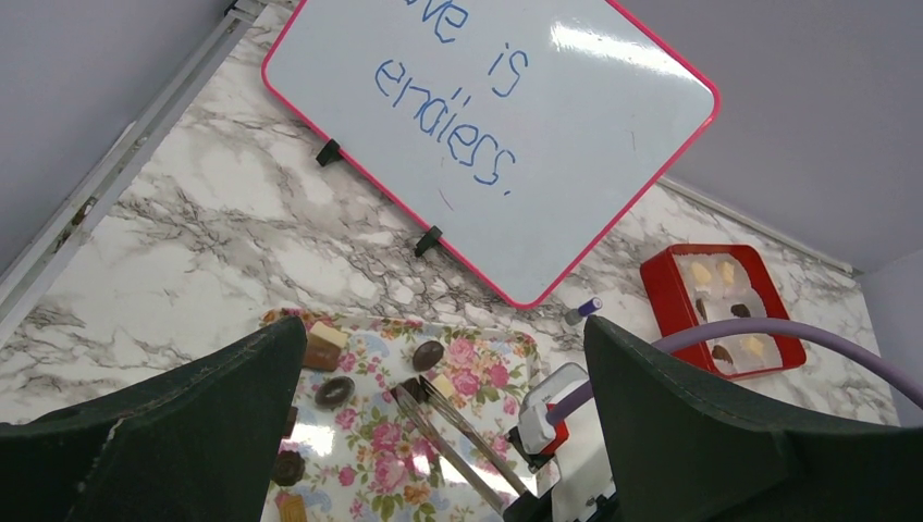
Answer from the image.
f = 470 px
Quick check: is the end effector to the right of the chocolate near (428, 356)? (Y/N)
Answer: Y
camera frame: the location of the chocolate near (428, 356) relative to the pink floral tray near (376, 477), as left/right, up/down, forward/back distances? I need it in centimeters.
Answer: Right: 4 cm, up: 10 cm, forward: 5 cm
